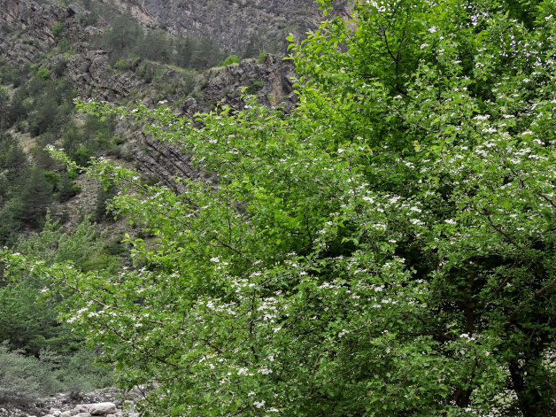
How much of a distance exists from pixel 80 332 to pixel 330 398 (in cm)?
290

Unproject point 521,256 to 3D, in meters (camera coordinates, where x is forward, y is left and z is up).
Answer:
(5.47, -2.45, -0.48)

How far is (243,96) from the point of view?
25.9 ft

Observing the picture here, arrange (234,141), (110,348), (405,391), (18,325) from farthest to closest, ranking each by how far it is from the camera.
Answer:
1. (18,325)
2. (234,141)
3. (110,348)
4. (405,391)

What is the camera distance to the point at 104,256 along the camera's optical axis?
52416 millimetres

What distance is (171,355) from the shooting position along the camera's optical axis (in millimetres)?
6068

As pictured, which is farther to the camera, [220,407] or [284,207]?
[284,207]

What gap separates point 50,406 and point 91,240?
30.4 m

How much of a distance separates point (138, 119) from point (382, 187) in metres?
3.77

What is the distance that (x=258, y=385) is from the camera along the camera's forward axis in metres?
4.79

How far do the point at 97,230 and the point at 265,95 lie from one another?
27.3m

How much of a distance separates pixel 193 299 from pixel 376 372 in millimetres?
2780

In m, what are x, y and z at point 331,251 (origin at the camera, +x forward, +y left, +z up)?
(7.15, -0.69, -0.56)

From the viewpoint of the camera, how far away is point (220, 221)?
7.22 meters

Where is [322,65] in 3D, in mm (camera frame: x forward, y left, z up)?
(8553, -683, 2116)

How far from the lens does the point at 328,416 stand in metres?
5.33

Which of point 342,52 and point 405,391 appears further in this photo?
point 342,52

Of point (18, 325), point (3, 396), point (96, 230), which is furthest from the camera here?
point (96, 230)

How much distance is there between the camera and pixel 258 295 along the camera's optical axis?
17.9ft

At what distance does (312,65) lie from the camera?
8.61 metres

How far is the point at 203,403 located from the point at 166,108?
4351mm

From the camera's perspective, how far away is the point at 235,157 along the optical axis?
7586 mm
